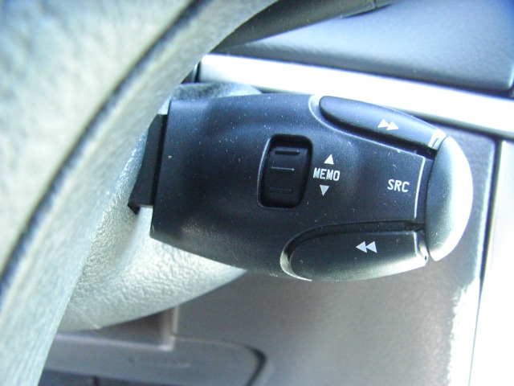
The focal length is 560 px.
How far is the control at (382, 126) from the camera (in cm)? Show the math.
Opposite edges: (319, 104), (445, 138)
True size ≈ 3.4 cm
Size in pixels = √((445 − 319)² + (138 − 104)²) = 131 px
Depth = focal length × true size / size in pixels = 560 × 3.4 / 131 = 14.5 cm
